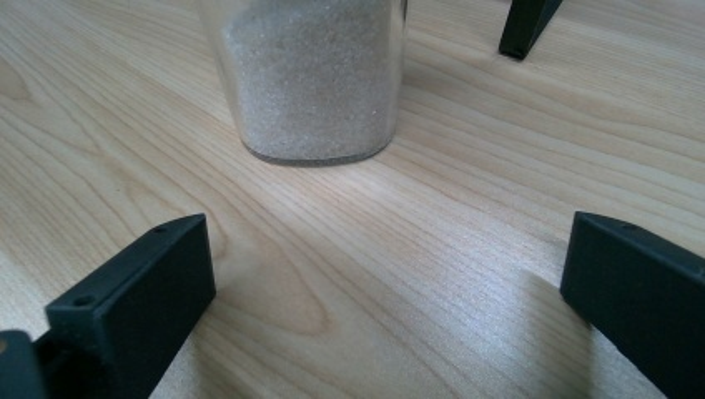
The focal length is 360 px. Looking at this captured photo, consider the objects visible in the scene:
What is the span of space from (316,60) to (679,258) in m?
0.096

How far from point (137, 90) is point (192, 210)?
8.2 centimetres

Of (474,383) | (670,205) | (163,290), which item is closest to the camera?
(163,290)

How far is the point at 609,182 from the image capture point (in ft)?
0.438

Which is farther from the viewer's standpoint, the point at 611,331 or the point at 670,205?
the point at 670,205

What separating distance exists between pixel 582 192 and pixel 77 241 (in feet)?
0.575

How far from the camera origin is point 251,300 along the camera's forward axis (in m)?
0.106

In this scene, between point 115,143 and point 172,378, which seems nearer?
point 172,378

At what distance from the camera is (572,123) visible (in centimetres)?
15.3

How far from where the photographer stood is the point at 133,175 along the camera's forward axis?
0.136m

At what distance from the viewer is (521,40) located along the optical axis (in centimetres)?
17.4

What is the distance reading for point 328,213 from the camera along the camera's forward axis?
0.125m

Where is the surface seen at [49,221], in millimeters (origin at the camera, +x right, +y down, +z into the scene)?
(-104, 8, 123)

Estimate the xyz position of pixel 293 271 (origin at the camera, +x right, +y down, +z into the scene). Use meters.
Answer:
(-0.018, 0.022, 0.112)

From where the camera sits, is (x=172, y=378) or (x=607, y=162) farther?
(x=607, y=162)

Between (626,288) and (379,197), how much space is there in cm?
7.6

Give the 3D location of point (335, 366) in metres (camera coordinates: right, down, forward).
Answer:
(-0.004, 0.044, 0.095)

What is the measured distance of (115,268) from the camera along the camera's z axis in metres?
0.061

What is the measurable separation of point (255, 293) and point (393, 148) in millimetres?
76

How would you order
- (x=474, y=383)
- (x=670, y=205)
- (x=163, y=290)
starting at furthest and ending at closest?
(x=670, y=205)
(x=474, y=383)
(x=163, y=290)

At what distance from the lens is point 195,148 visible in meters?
0.144

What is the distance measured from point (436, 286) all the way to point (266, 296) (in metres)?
0.051

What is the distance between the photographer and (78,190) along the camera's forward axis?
131mm
